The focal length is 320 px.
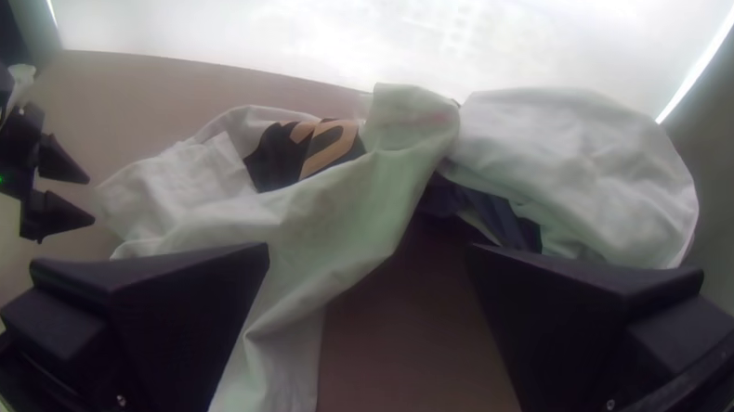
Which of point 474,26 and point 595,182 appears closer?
point 595,182

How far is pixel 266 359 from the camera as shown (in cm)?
28.4

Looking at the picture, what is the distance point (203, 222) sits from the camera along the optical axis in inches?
8.84

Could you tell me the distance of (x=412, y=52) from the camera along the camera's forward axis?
579mm

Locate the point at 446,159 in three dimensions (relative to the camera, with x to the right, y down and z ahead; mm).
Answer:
(64, -37, 249)

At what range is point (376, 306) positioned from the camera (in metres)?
0.325

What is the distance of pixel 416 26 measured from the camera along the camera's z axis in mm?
536

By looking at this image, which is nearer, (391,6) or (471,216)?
(471,216)

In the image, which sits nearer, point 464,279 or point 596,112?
point 596,112

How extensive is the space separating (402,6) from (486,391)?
2.038 ft

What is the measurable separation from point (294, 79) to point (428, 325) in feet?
1.330

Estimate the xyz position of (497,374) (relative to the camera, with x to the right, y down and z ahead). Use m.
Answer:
(0.142, 0.191, 0.297)

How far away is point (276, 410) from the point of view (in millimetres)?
260

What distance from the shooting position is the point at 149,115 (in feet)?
1.336

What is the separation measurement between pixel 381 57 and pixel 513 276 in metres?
0.611

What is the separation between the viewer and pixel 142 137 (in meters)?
0.386

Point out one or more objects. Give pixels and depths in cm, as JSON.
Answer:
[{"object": "shirt", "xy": [294, 217], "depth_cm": 23.0}]

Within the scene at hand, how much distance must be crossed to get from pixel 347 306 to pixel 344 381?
0.265 ft
